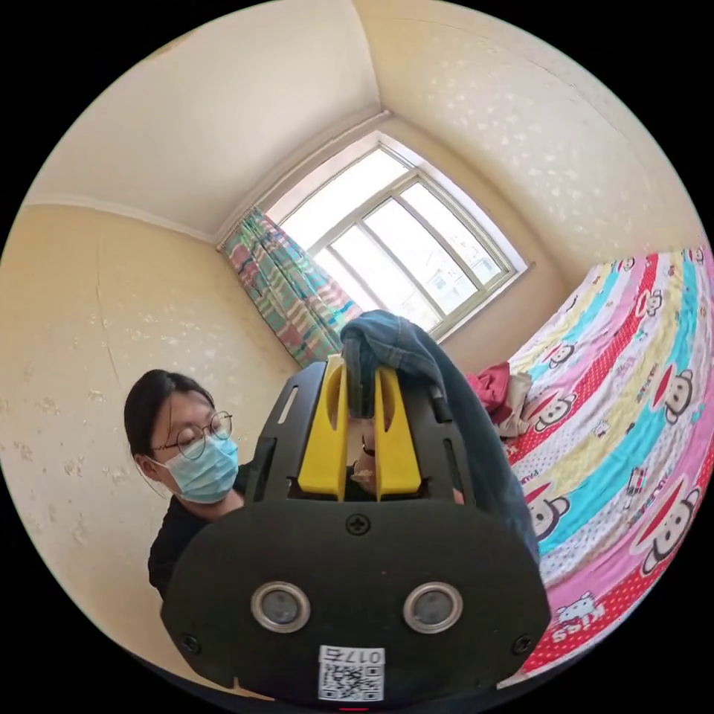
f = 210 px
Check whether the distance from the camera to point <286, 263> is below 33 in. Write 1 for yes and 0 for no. 0
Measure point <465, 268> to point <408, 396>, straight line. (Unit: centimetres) Looks like 178.2 cm.
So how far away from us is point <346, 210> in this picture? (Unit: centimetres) Around 154.8 cm.
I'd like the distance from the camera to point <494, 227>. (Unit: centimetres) Somewhere near 120.5 cm.
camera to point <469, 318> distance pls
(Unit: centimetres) Roughly 134.0 cm.
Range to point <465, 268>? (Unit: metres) Maybe 1.447 m.
